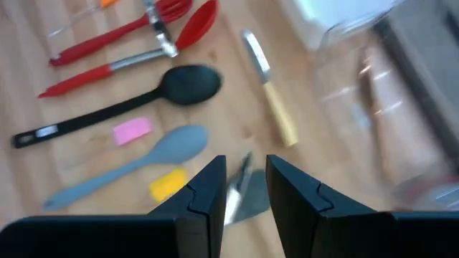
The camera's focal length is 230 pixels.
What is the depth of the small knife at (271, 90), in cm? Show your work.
Physical span ≈ 21.1 cm
Edge pixels: (248, 30), (293, 144)
Apparent span = √((293 − 248)² + (144 − 30)²) = 123 px
Depth = focal length × physical span ÷ apparent span = 230 × 21.1 ÷ 123 = 39.5 cm
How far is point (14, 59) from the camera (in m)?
0.405
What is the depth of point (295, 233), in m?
0.075
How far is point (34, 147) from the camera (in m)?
0.379
